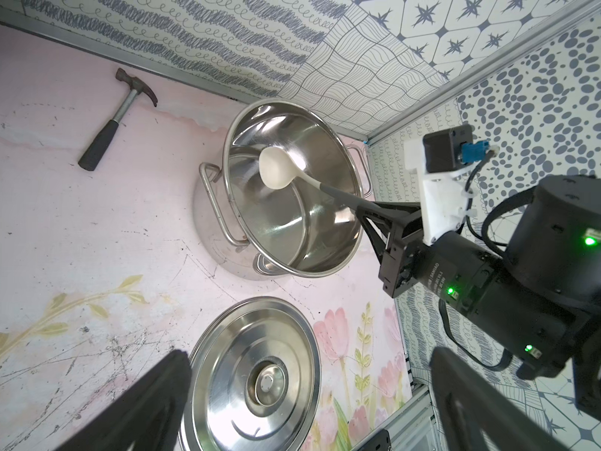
Operator: Estimate the camera's range to the spot at <429, 93>. I need it in m.
Robot: 0.684
Operator: Estimate the camera's range to the spot at <295, 395>. I need it in m.
Robot: 0.470
Operator: Estimate the camera's range to the spot at <117, 17>. I need it in m.
Robot: 0.391
Operator: Estimate the camera's range to the spot at <365, 89>. I need it in m.
Robot: 0.627
Operator: Estimate the camera's range to the spot at <385, 46>. I need it in m.
Robot: 0.509
Operator: Estimate the camera's range to the spot at <77, 69>. I need it in m.
Robot: 0.385
